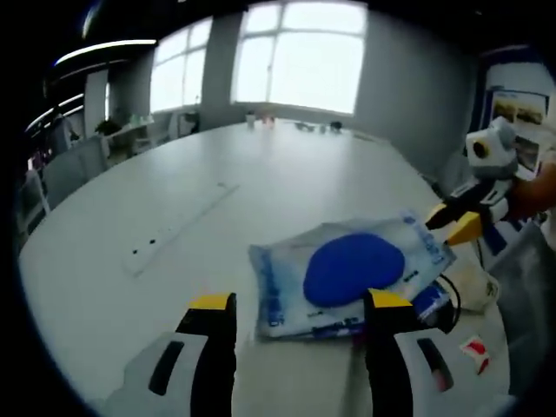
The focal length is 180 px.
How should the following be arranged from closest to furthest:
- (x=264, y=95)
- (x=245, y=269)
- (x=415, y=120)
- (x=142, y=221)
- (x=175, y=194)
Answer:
(x=245, y=269)
(x=142, y=221)
(x=175, y=194)
(x=415, y=120)
(x=264, y=95)

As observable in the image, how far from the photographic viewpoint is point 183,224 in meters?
0.26

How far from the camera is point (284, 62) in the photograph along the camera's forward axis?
178.7cm

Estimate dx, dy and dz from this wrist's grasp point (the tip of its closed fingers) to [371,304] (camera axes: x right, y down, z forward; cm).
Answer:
(4.8, 0.3, -3.0)

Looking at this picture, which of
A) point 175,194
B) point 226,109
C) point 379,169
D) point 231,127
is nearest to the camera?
point 175,194

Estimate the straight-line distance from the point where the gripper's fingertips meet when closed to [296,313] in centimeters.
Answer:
5.4

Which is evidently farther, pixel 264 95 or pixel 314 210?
pixel 264 95

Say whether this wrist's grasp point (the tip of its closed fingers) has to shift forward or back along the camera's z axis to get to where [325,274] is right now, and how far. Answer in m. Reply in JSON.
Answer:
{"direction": "forward", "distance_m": 0.051}

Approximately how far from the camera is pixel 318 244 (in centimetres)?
20.7

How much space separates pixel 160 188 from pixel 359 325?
446mm

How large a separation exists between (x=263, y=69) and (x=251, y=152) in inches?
85.65

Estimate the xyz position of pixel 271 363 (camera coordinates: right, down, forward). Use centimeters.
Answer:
(-2.0, 13.0, 12.1)

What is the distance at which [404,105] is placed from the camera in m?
1.61

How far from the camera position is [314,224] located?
298 mm

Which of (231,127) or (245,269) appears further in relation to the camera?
(231,127)

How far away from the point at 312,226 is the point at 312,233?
0.07 metres

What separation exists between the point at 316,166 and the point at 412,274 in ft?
1.45

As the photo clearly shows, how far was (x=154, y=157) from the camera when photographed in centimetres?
51.8

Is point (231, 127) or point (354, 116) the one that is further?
point (354, 116)

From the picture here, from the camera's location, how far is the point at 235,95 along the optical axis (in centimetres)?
217.6

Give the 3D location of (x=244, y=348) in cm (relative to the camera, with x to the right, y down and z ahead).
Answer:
(-4.5, 12.1, 12.9)

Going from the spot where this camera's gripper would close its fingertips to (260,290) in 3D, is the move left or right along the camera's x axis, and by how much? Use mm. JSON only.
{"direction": "left", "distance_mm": 30}

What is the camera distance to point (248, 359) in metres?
0.12

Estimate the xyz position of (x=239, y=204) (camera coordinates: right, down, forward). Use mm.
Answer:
(-99, -17, 321)

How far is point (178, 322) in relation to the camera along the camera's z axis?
5.25 inches

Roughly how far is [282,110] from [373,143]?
1476 millimetres

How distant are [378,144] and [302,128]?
1.871 feet
